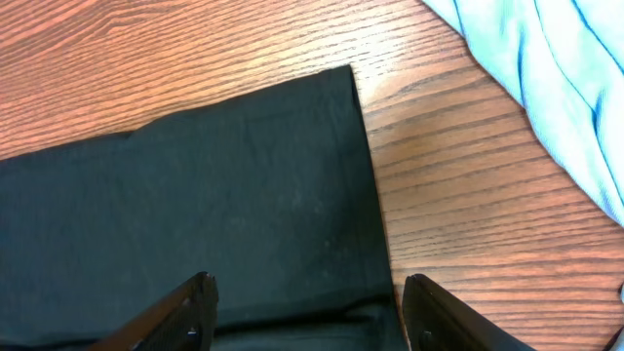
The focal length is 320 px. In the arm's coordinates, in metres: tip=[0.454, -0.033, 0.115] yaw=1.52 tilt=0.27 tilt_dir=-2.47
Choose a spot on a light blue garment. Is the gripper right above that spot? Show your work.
Light blue garment: at (547, 43)
Going straight down, the gripper lands at: (343, 188)
Gap right in the image: about 0.103 m
Gap up in the image: about 0.085 m
Image right, in the arm's axes = (cos(yaw), sin(yaw)) = (cos(1.52), sin(1.52)) = (0.051, 0.999)
Image up, in the arm's axes = (-sin(yaw), cos(yaw)) = (-0.999, 0.051)
Move = gap right * image right + gap up * image up = 0.103 * (0.051, 0.999) + 0.085 * (-0.999, 0.051) = (-0.080, 0.107) m
Target = tip + move = (0.454, -0.033) + (-0.080, 0.107) = (0.374, 0.074) m
Length of the move = sqrt((-0.080)^2 + 0.107^2) = 0.134 m
Lined up (within 0.02 m)? 0.134 >= 0.02, so no
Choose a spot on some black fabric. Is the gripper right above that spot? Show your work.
Black fabric: at (228, 191)
Going straight down, the gripper lands at: (343, 188)
Gap right in the image: about -0.082 m
Gap up in the image: about -0.007 m
Image right, in the arm's axes = (cos(yaw), sin(yaw)) = (cos(1.52), sin(1.52)) = (0.051, 0.999)
Image up, in the arm's axes = (-sin(yaw), cos(yaw)) = (-0.999, 0.051)
Move = gap right * image right + gap up * image up = -0.082 * (0.051, 0.999) + (-0.007) * (-0.999, 0.051) = (0.003, -0.082) m
Target = tip + move = (0.454, -0.033) + (0.003, -0.082) = (0.457, -0.115) m
Length of the move = sqrt(0.003^2 + (-0.082)^2) = 0.082 m
Lined up (within 0.02 m)? 0.082 >= 0.02, so no
